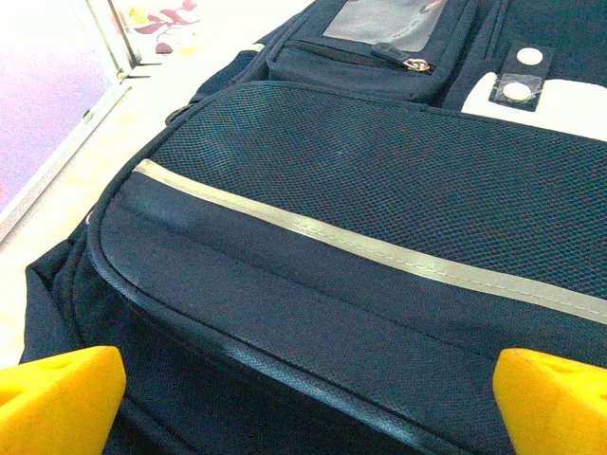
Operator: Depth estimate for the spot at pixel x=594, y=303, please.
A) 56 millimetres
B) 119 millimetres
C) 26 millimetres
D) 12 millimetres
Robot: B
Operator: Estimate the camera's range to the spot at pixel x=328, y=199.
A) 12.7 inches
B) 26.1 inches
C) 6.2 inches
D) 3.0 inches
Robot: C
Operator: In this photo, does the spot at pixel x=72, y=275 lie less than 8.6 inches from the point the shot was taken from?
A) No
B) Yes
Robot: B
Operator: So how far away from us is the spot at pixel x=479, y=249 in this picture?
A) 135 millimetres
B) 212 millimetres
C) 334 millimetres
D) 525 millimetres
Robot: A
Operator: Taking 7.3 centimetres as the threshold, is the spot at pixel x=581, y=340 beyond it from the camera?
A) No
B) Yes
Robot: B
